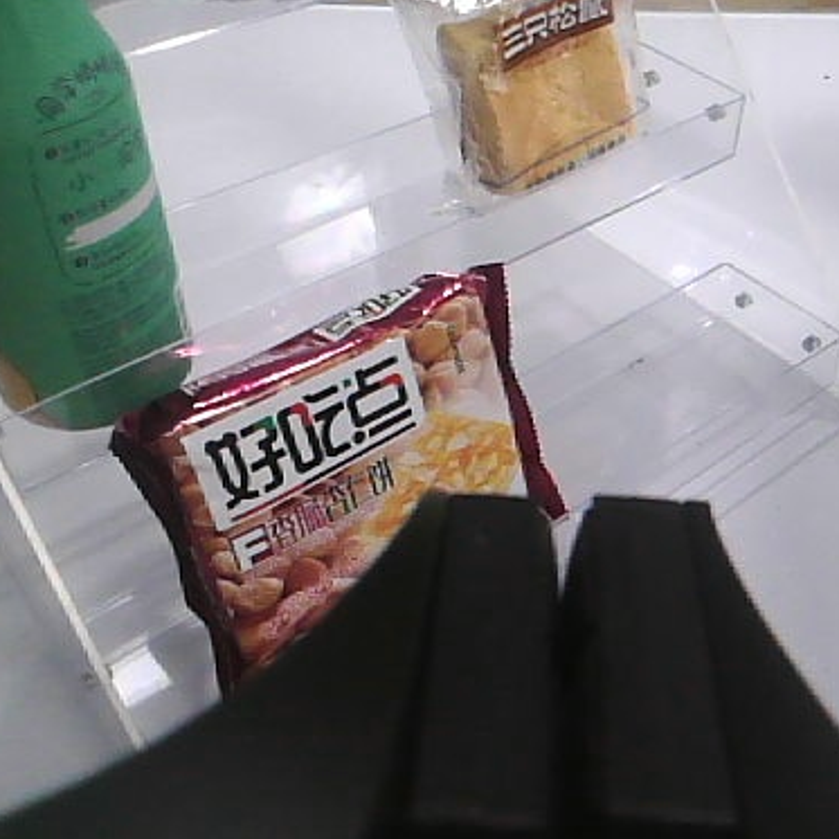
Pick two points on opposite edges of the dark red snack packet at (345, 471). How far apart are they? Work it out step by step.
Real span ≈ 13.5 cm
Edges: (175, 552), (517, 391)
Span in the image = √((517 − 175)² + (552 − 391)²) = 378 px
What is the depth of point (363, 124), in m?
0.74
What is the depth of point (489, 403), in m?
0.41
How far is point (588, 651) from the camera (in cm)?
8.8
